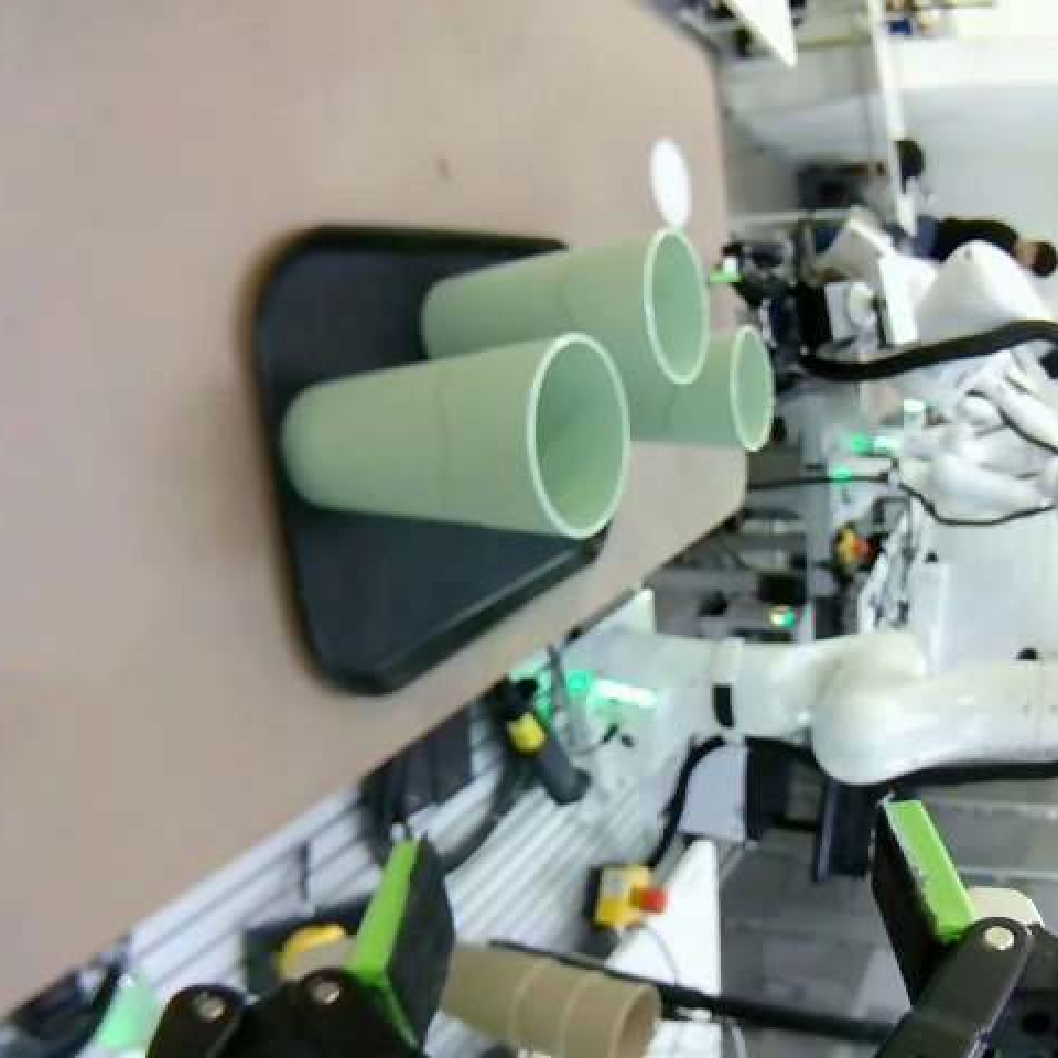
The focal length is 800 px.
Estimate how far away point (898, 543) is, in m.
2.718
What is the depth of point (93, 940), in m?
0.281
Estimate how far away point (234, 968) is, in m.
0.512
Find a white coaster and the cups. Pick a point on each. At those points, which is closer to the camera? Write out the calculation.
White coaster: at (668, 177), depth ≈ 79.2 cm
Cups: at (461, 430), depth ≈ 31.9 cm
Depths: 31.9 < 79.2
Closer: cups
